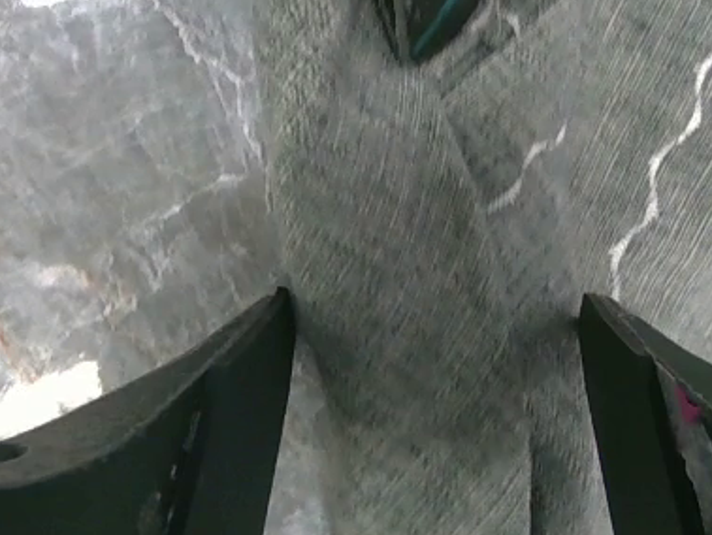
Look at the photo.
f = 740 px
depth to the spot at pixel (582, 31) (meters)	0.154
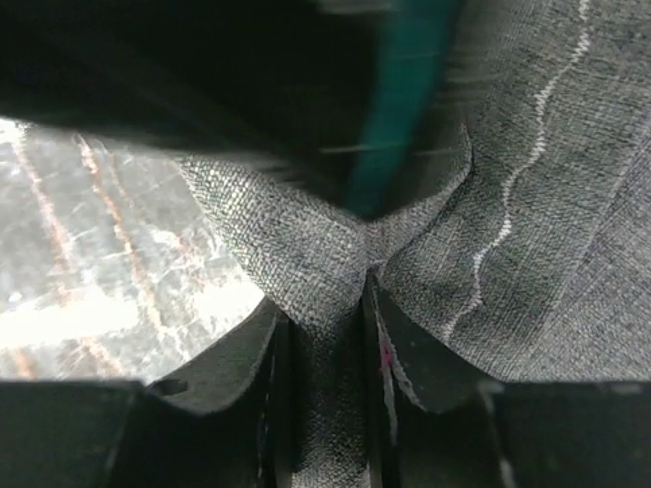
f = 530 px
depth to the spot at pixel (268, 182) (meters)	0.104
